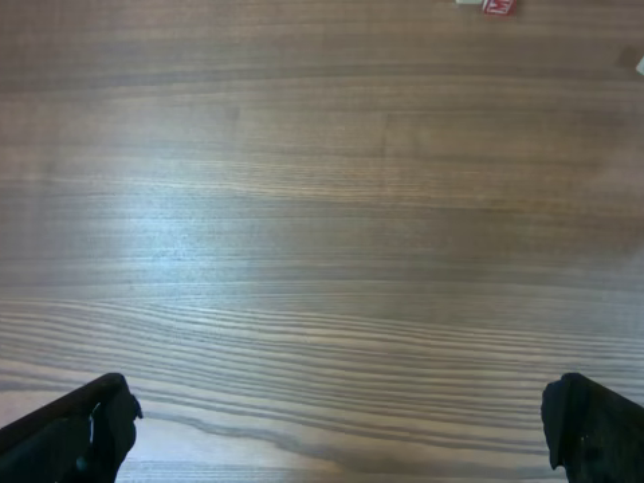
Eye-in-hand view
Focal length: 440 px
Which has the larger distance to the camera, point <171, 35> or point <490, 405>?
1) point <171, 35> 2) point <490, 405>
1)
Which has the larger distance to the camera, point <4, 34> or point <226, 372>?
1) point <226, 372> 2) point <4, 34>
2)
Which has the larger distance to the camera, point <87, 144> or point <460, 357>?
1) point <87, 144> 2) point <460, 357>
1)
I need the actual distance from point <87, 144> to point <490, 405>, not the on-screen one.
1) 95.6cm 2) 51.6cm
2)
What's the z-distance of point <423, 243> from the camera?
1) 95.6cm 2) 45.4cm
2)
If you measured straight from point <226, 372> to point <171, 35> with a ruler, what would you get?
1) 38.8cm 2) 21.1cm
1)
